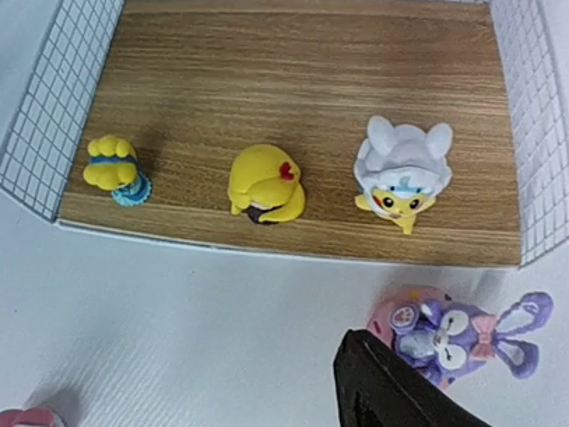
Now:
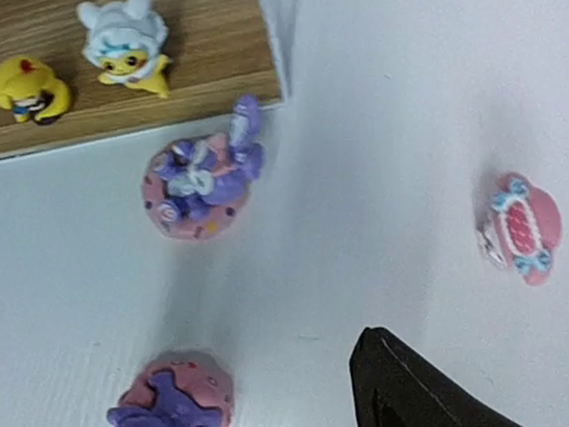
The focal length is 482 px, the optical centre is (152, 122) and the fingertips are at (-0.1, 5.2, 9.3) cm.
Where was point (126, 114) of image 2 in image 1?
[361, 240]
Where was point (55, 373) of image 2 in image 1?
out of view
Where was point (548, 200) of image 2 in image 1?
out of view
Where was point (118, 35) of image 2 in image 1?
[418, 177]
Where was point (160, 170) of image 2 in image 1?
[400, 325]
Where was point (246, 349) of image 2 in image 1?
out of view
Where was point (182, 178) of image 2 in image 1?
[422, 340]
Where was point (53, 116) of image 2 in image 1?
[279, 221]
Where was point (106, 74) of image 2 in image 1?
[372, 203]
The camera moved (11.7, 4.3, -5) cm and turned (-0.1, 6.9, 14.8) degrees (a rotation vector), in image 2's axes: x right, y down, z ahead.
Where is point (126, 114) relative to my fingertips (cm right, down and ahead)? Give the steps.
Same point in image 1: (361, 240)
Lens distortion: too large to triangulate
Estimated depth: about 31.1 cm
Right of the camera = (x - centre x) * depth / focal length = (126 - 152) * 31.1 / 482 = -1.7 cm
Down from the camera = (y - centre y) * depth / focal length = (114 - 122) * 31.1 / 482 = -0.5 cm
From the fingertips = (right, down, depth) - fingertips = (-1.7, -0.5, 31.1) - (-0.1, 5.2, 9.3) = (-1.6, -5.7, 21.8) cm
Would the fingertips close on that exact spot? no
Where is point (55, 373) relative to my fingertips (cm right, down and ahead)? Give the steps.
Same point in image 1: out of view, so can't triangulate
Estimated depth: about 26.8 cm
Right of the camera: about -6.1 cm
Down from the camera: about 15.5 cm
From the fingertips = (right, down, depth) - fingertips = (-6.1, 15.5, 26.8) - (-0.1, 5.2, 9.3) = (-6.0, 10.3, 17.5) cm
Would the fingertips close on that exact spot? no
